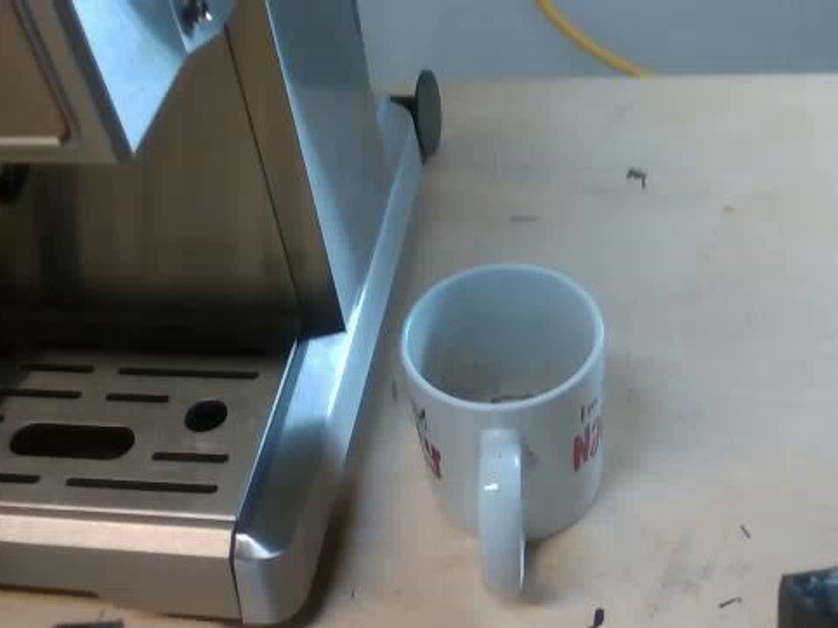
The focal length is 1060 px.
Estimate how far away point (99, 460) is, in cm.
45.6
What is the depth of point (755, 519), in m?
0.469
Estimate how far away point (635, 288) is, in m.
0.568
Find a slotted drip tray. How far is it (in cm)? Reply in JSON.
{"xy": [72, 443], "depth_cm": 47.0}
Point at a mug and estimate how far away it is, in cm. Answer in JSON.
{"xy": [507, 408], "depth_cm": 40.1}
